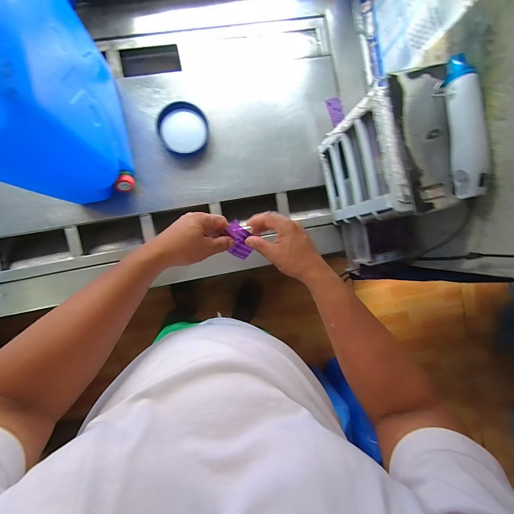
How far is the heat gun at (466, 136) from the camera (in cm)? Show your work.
Endpoints: (460, 54), (474, 197)
Real size: about 23.5 cm
Apparent size = sqrt((474 - 460)^2 + (197 - 54)^2) = 144 px
Focal length: about 260 px
Distance from the camera = focal length * real size / apparent size = 260 * 23.5 / 144 = 42.4 cm
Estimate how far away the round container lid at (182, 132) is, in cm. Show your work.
Endpoints: (182, 101), (182, 156)
Real size: about 13.2 cm
Apparent size = 156 - 101 = 55 px
Distance from the camera = focal length * real size / apparent size = 260 * 13.2 / 55 = 62.4 cm
